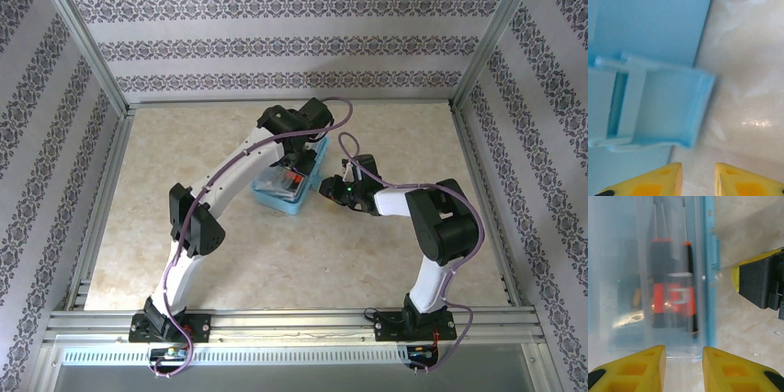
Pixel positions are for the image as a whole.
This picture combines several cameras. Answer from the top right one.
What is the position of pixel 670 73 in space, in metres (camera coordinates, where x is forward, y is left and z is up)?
(0.101, 0.008, 0.014)

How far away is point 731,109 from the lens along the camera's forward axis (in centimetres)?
10.0

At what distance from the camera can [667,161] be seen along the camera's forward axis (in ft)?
0.453

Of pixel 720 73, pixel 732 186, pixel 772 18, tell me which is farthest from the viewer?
pixel 720 73

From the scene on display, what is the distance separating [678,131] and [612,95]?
47 mm

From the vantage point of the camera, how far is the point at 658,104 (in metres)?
0.103

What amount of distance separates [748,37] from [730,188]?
7.4 cm

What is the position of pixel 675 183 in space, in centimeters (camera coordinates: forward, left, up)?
(6.9, 0.4, -3.3)

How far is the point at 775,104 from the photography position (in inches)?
3.26

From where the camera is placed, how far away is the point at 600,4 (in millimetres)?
78

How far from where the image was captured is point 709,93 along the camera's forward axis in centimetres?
10.8

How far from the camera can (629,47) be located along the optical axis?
9.1 cm

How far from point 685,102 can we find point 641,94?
0.094 ft

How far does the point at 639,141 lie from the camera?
103 millimetres

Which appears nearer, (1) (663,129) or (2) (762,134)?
(2) (762,134)

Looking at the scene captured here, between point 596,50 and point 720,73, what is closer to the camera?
point 596,50

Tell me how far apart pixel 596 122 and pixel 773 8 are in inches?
3.87

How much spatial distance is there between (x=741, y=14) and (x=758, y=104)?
0.165 ft

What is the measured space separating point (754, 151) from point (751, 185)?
0.025 m

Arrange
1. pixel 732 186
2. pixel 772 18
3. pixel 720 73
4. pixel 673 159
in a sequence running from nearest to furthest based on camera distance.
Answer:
pixel 732 186 → pixel 772 18 → pixel 720 73 → pixel 673 159

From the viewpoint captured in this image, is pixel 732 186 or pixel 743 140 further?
pixel 743 140

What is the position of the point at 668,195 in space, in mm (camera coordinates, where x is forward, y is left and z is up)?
(61, 6, -33)

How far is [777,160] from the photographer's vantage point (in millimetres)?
81
